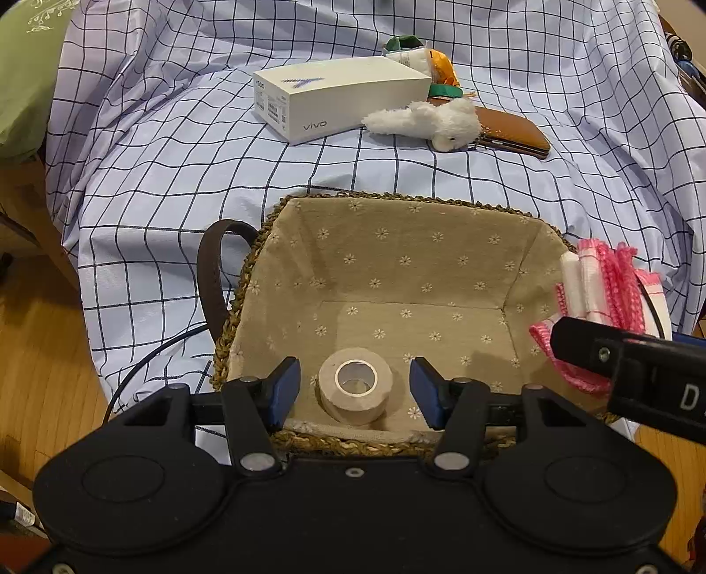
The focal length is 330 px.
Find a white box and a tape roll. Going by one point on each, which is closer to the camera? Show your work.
White box: pixel (309, 100), depth ~ 26.7 cm
Tape roll: pixel (354, 377), depth ~ 22.5 cm
Compare the depths: 22.5 < 26.7
Closer to the camera: tape roll
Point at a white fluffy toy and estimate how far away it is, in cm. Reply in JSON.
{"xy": [452, 124], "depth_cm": 27.2}
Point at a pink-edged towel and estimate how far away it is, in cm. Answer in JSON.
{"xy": [599, 289], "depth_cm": 11.0}
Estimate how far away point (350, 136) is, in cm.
31.7
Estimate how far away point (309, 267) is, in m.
0.26
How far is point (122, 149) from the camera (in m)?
0.29
